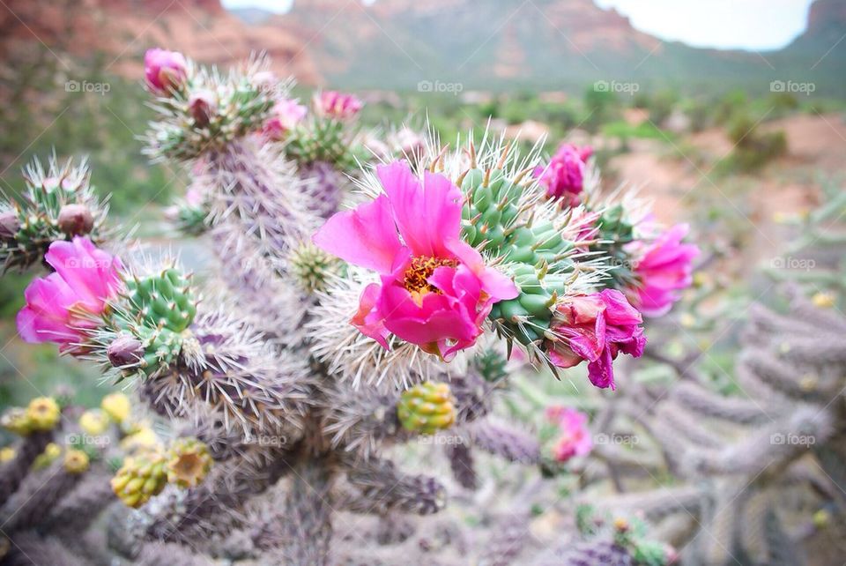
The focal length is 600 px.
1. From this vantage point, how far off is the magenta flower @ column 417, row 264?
0.194 m.
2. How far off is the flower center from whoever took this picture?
0.194 m.
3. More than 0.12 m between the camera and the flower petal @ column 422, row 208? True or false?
True.
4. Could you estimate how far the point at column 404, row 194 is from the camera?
0.183 m.
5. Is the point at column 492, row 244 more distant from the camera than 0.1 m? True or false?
True.
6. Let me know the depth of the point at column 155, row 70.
0.290 m.
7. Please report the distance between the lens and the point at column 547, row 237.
0.213 m.
